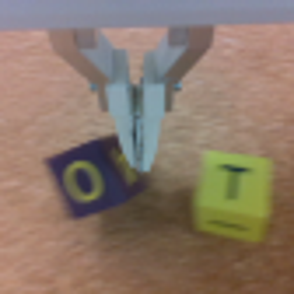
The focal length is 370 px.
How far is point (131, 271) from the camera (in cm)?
20.2
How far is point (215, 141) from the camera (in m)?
0.242
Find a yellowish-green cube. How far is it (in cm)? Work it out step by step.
Location: (232, 201)
Opposite edges: (227, 237), (240, 154)
Size in pixels = √((240 - 227)² + (237 - 154)²) = 84 px
Real size ≈ 4.5 cm
Depth = focal length · real size / size in pixels = 370 · 4.5 / 84 = 19.8 cm
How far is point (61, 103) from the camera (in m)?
0.274
